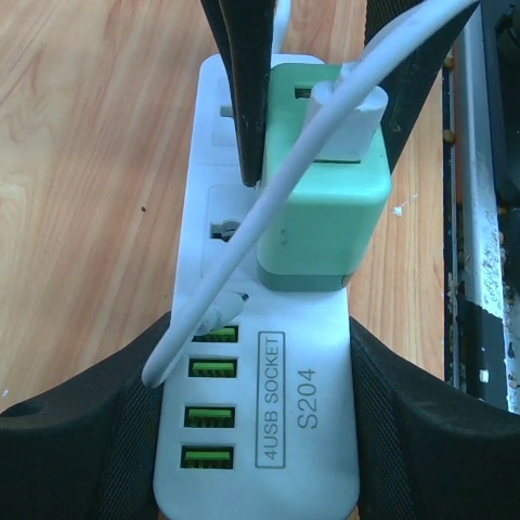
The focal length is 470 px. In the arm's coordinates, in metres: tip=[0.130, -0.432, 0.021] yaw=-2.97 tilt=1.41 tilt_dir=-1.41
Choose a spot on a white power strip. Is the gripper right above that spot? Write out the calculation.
White power strip: at (284, 476)
Spot straight below the gripper: (262, 322)
Error right in the picture ≈ 0.005 m
Error up in the picture ≈ -0.047 m
Picture right, in the arm's axes = (cos(yaw), sin(yaw)) = (cos(-2.97), sin(-2.97)) = (-0.985, -0.171)
Picture up, in the arm's axes = (-sin(yaw), cos(yaw)) = (0.171, -0.985)
Move = error right × picture right + error up × picture up = 0.005 × (-0.985, -0.171) + (-0.047) × (0.171, -0.985) = (-0.013, 0.045) m
Target = tip + move = (0.130, -0.432) + (-0.013, 0.045) = (0.117, -0.387) m
Distance to move = √((-0.013)² + 0.045²) = 0.047 m
Lined up (within 0.02 m)? 0.047 ≥ 0.02, so no
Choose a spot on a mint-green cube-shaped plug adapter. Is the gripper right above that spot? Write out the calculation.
Mint-green cube-shaped plug adapter: at (312, 246)
Spot straight below the gripper: (262, 322)
Error right in the picture ≈ 0.008 m
Error up in the picture ≈ -0.001 m
Picture right, in the arm's axes = (cos(yaw), sin(yaw)) = (cos(-2.97), sin(-2.97)) = (-0.985, -0.171)
Picture up, in the arm's axes = (-sin(yaw), cos(yaw)) = (0.171, -0.985)
Move = error right × picture right + error up × picture up = 0.008 × (-0.985, -0.171) + (-0.001) × (0.171, -0.985) = (-0.008, 0.000) m
Target = tip + move = (0.130, -0.432) + (-0.008, 0.000) = (0.122, -0.432) m
Distance to move = √((-0.008)² + 0.000²) = 0.008 m
Lined up (within 0.02 m)? 0.008 < 0.02, so yes
